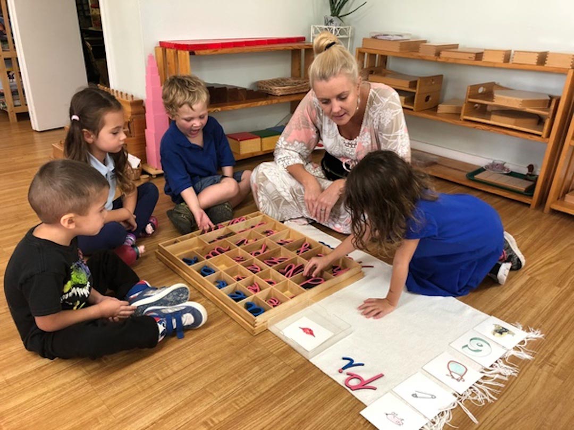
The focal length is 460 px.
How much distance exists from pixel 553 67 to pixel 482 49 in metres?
0.46

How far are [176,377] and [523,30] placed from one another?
7.92 feet

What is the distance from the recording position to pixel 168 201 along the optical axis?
2316 mm

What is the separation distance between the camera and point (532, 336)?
1.39 metres

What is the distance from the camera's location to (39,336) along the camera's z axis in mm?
1220

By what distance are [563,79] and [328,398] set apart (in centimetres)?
210

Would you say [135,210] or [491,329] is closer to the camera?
[491,329]

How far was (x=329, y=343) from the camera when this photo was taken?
1333mm

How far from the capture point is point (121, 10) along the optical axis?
2543 mm

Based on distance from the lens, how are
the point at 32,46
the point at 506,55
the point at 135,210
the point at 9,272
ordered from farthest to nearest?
the point at 32,46, the point at 506,55, the point at 135,210, the point at 9,272

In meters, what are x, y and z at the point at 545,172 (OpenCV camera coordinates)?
(1.24, -0.21, 2.23)

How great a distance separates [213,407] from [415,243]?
715 mm

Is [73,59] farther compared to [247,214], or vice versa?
[73,59]

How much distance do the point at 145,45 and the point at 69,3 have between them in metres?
1.23

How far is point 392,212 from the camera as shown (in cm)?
124

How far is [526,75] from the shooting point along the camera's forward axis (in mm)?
2463

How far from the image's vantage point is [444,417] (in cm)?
111

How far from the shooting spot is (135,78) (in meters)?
2.64

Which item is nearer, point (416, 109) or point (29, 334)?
point (29, 334)

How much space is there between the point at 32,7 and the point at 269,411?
320 centimetres

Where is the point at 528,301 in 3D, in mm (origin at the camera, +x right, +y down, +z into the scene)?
(815, 293, 1562)

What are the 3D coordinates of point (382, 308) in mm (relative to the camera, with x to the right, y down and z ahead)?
(301, 292, 1451)

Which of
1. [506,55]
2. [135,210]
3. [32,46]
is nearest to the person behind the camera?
[135,210]
